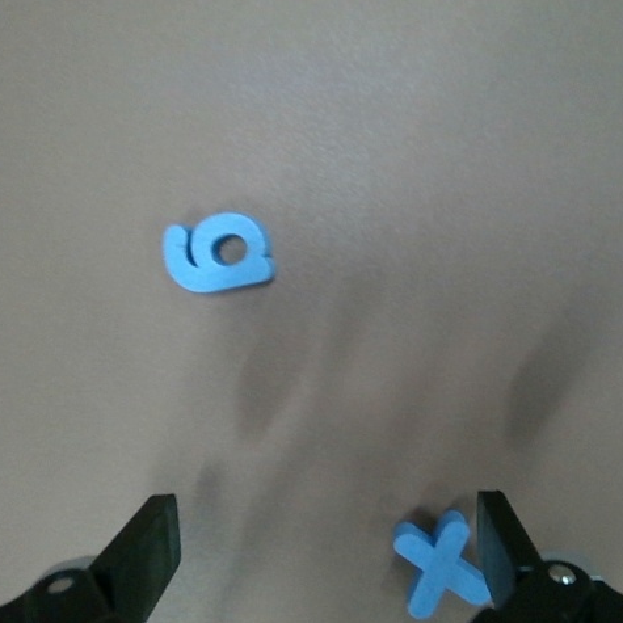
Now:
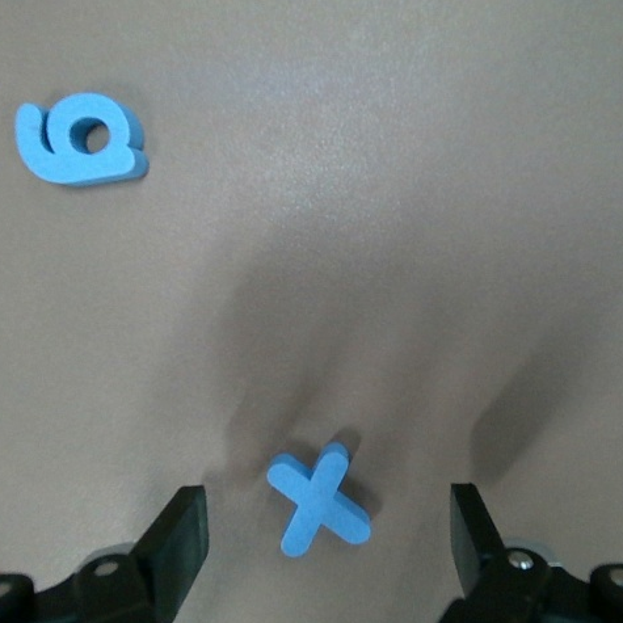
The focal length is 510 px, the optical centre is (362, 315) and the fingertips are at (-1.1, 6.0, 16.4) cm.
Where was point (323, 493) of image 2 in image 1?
[448, 559]
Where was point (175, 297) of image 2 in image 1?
[303, 384]
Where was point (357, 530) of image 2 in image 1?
[478, 592]
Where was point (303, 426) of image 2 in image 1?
[422, 497]
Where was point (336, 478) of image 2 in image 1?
[458, 545]
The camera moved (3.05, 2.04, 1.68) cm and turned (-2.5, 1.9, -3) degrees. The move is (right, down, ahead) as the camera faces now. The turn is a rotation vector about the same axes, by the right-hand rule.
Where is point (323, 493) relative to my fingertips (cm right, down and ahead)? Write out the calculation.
In image 1: (448, 559)
Lens distortion: small
With the camera's turn undone = (448, 559) rotated by (2.5, -1.9, 3) degrees = (417, 535)
Shift in x = 417 - 323 = 94 px
Pixels from centre = 417 - 362 = 55 px
Depth = (focal length * move right - pixels from centre * move ahead) / shift = (510 * 3.05 - 55 * 1.68) / 94 = (1555.5 - 92.4) / 94 = 1463.1 / 94 = 15.6 cm
Right of the camera = (x - centre x) * depth / focal length = (323 - 362) * 15.6 / 510 = -1.2 cm
Down from the camera = (y - centre y) * depth / focal length = (493 - 315) * 15.6 / 510 = 5.4 cm
From the fingertips = (right, down, depth) - fingertips = (-1.2, 5.4, 15.6) - (-1.1, 6.0, 16.4) = (-0.1, -0.6, -0.8) cm
Is that point where the fingertips would close? yes
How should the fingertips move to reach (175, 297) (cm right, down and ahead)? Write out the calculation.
In image 1: (303, 384)
Lens distortion: small
With the camera's turn undone = (303, 384) rotated by (2.5, -1.9, 3) degrees = (283, 358)
Shift in x = 283 - 175 = 108 px
Pixels from centre = 283 - 362 = -79 px
Depth = (focal length * move right - pixels from centre * move ahead) / shift = (510 * 3.05 - (-79) * 1.68) / 108 = (1555.5 - (-132.72)) / 108 = 1688.22 / 108 = 15.6 cm
Right of the camera = (x - centre x) * depth / focal length = (175 - 362) * 15.6 / 510 = -5.7 cm
Down from the camera = (y - centre y) * depth / focal length = (297 - 315) * 15.6 / 510 = -0.6 cm
From the fingertips = (right, down, depth) - fingertips = (-5.7, -0.6, 15.6) - (-1.1, 6.0, 16.4) = (-4.6, -6.6, -0.8) cm
Is that point where the fingertips would close? no
